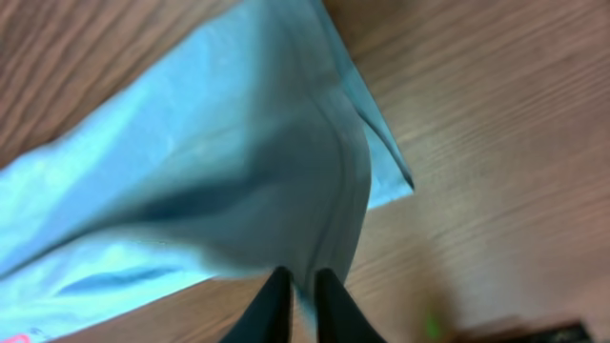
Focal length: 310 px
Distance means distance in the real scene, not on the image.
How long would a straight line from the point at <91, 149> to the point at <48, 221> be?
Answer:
The distance is about 9.3 cm.
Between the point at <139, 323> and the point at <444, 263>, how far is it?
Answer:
They're about 32.7 cm apart.
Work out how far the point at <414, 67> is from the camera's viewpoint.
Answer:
Roughly 17.7 cm from the viewpoint.
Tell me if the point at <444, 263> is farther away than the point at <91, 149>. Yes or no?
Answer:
Yes
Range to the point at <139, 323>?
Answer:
Somewhere near 34.2 cm.
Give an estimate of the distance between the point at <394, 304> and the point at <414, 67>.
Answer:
It comes to 23.4 cm.
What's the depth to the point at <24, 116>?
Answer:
I'd estimate 20.1 cm.
